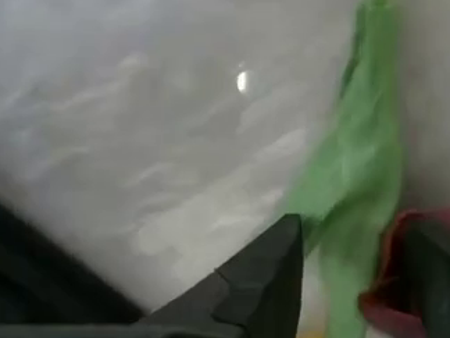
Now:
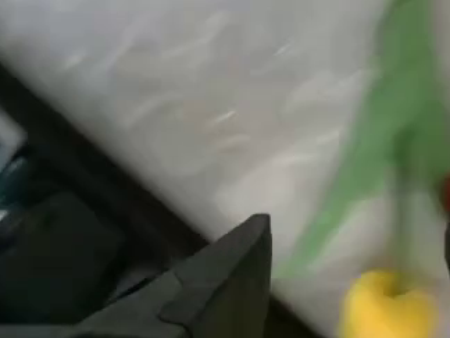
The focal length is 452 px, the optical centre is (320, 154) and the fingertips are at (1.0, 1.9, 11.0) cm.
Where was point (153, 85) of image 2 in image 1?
[59, 133]
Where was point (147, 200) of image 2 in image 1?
[58, 264]
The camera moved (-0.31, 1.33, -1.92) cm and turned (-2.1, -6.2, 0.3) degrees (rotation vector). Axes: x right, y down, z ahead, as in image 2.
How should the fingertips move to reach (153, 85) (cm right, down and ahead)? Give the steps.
Match in image 1: (59, 133)
Lens distortion: small
Without the rotation = (59, 133) rotated by (2.1, 6.2, -0.3) degrees = (120, 119)
Shift in y = 119 - 85 = 34 px
Pixels from centre = 119 - 154 = -35 px
Depth = (focal length * move down - pixels from centre * move ahead) / shift = (452 * 1.33 - (-35) * (-1.92)) / 34 = (601.16 - 67.2) / 34 = 533.96 / 34 = 15.7 cm
Right of the camera = (x - centre x) * depth / focal length = (153 - 320) * 15.7 / 452 = -5.8 cm
Down from the camera = (y - centre y) * depth / focal length = (85 - 154) * 15.7 / 452 = -2.4 cm
Offset = (right, down, depth) - fingertips = (-5.8, -2.4, 15.7) - (1.0, 1.9, 11.0) = (-6.8, -4.3, 4.7) cm
If I closed now, would that point be between the fingertips? no
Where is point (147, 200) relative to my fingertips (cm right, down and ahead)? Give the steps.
Match in image 1: (58, 264)
Lens distortion: small
Without the rotation = (58, 264) rotated by (2.1, 6.2, -0.3) degrees = (122, 242)
Shift in y = 242 - 200 = 42 px
Pixels from centre = 242 - 154 = 88 px
Depth = (focal length * move down - pixels from centre * move ahead) / shift = (452 * 1.33 - 88 * (-1.92)) / 42 = (601.16 - (-168.96)) / 42 = 770.12 / 42 = 18.3 cm
Right of the camera = (x - centre x) * depth / focal length = (147 - 320) * 18.3 / 452 = -7.0 cm
Down from the camera = (y - centre y) * depth / focal length = (200 - 154) * 18.3 / 452 = 1.9 cm
Offset = (right, down, depth) - fingertips = (-7.0, 1.9, 18.3) - (1.0, 1.9, 11.0) = (-8.0, 0.0, 7.3) cm
If I closed now, would that point be between the fingertips? no
